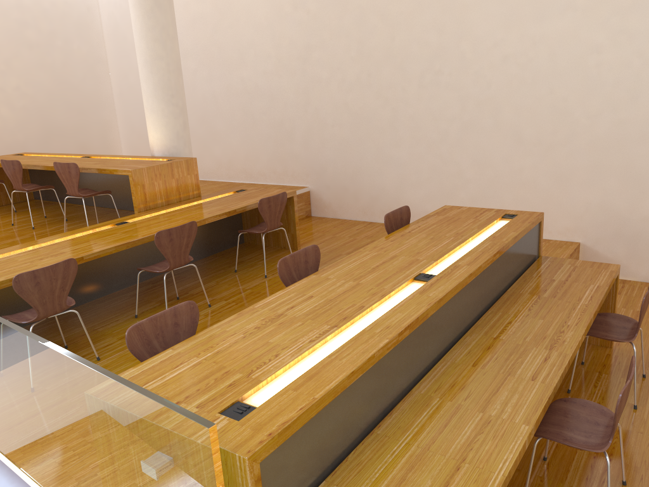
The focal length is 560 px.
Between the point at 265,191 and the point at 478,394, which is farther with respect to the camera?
the point at 265,191

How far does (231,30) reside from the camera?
7.06 metres

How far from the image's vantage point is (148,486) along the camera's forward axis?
1.75 metres

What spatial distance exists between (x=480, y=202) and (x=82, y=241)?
380cm

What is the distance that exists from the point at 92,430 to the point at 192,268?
11.2ft

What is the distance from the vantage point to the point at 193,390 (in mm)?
1948

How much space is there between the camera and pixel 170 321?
2465 millimetres

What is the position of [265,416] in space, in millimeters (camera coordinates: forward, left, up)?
(1768, 184, -545)

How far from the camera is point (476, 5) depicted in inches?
209

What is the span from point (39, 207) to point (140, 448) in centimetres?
590

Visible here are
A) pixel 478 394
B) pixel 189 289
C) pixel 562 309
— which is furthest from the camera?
pixel 189 289

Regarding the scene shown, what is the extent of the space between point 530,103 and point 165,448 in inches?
187

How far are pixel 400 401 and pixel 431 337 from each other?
36cm

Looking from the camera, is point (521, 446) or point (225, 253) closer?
point (521, 446)

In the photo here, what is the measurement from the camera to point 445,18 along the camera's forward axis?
5.50 meters

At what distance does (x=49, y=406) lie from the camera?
212 centimetres

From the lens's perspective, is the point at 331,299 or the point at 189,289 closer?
the point at 331,299

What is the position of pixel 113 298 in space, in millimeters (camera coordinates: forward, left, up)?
(4635, 1743, -457)

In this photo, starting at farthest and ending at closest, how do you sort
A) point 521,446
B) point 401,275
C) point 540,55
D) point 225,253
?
point 225,253 → point 540,55 → point 401,275 → point 521,446

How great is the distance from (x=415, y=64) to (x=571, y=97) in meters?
1.58

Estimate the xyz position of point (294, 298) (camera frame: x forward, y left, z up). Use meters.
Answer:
(2.74, 0.15, -0.27)

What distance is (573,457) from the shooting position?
9.41 feet

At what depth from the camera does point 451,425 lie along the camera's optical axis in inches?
86.0
